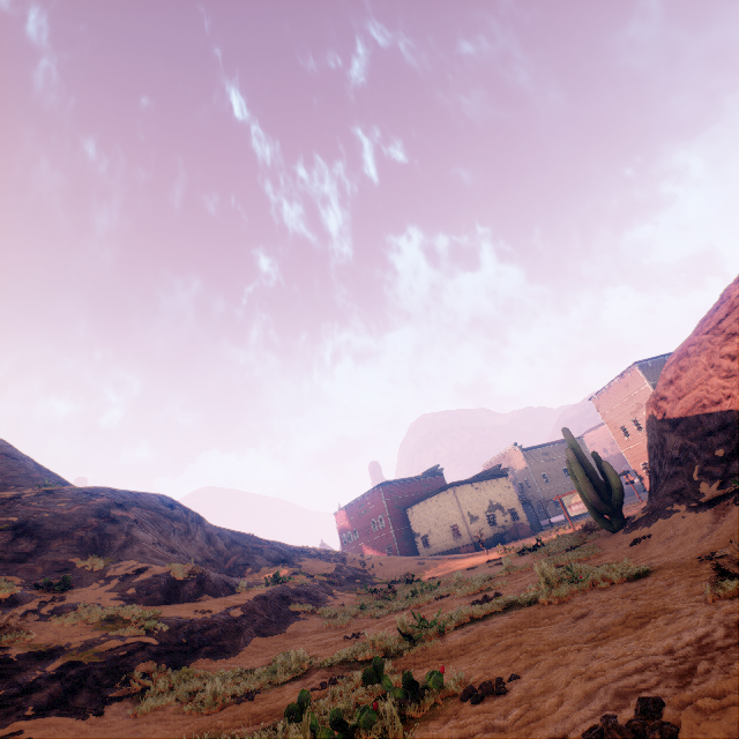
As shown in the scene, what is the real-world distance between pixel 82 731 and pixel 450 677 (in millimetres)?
6018

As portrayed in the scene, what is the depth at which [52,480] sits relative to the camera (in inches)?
1168

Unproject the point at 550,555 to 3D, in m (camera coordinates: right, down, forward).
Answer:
(6.88, 7.10, 14.07)

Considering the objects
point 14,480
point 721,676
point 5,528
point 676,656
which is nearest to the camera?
point 721,676

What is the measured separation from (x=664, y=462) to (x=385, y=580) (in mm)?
19809

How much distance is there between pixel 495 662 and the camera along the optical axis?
4410 millimetres

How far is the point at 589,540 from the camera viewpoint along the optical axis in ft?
47.0

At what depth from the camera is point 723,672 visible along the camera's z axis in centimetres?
214

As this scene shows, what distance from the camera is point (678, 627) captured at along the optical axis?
136 inches

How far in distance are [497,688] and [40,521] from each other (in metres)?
20.2

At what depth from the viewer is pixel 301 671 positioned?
6773 millimetres

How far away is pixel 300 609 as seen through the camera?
537 inches

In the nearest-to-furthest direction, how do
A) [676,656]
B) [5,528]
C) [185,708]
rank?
[676,656], [185,708], [5,528]

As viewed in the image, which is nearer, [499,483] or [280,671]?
[280,671]

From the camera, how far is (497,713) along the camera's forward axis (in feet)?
10.0

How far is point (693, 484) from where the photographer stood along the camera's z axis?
10.1m

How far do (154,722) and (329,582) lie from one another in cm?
1704

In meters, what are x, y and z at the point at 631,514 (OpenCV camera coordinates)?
(16.67, 9.23, 23.55)

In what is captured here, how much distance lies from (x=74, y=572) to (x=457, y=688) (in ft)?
52.1

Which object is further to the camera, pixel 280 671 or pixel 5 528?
pixel 5 528

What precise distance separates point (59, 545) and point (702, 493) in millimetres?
22215

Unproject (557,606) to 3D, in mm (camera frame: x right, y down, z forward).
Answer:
(3148, 3981, 6199)
